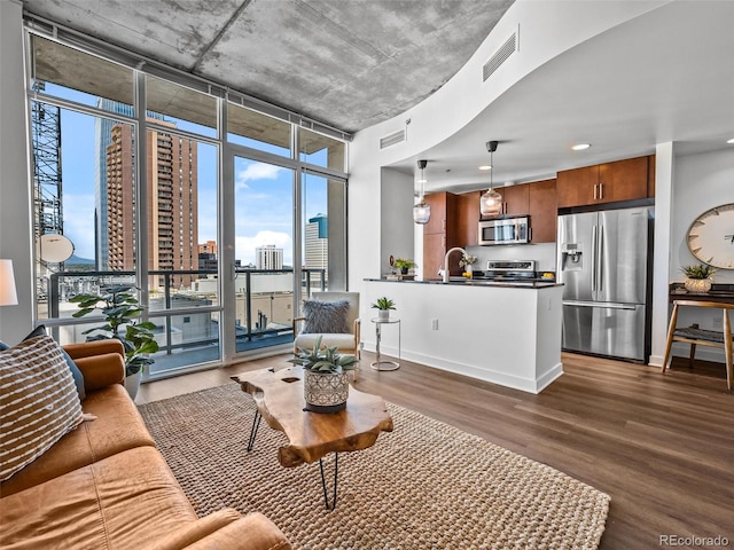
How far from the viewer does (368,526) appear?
1589 mm

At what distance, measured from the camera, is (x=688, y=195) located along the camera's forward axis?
4422 millimetres

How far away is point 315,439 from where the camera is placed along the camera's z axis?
1.49 metres

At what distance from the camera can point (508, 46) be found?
2.63m

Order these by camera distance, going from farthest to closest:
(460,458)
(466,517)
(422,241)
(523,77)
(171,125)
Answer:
(422,241), (171,125), (523,77), (460,458), (466,517)

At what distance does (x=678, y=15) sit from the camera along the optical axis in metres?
1.92

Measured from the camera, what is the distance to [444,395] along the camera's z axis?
318 cm

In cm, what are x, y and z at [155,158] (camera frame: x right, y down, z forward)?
(-212, -117, 359)

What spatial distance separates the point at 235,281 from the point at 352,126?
2693 millimetres

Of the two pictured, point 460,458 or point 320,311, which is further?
point 320,311

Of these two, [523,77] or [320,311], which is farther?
[320,311]

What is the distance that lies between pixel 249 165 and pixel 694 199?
544 centimetres

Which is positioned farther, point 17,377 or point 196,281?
point 196,281

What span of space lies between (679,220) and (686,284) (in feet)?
3.03

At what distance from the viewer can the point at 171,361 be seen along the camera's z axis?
3801 millimetres

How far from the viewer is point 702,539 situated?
1.54m

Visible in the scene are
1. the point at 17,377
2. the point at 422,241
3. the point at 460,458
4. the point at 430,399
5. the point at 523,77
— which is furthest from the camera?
the point at 422,241

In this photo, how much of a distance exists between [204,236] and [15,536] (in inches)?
131

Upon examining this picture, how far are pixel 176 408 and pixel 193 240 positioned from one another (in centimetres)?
183

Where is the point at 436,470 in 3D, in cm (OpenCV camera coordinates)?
(39, 110, 201)

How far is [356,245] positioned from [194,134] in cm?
247

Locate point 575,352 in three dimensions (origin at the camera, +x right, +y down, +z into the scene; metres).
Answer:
(2.75, 1.02, 4.73)

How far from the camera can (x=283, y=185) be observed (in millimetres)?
4648
